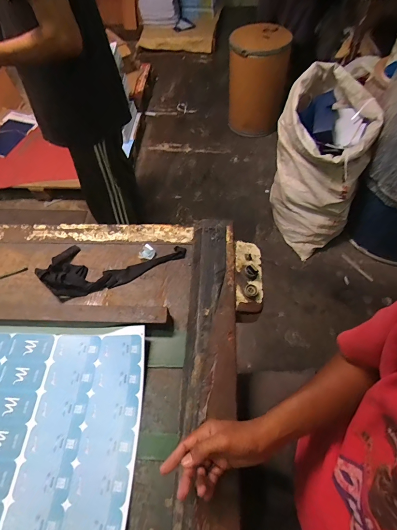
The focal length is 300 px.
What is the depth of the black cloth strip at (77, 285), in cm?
71.3
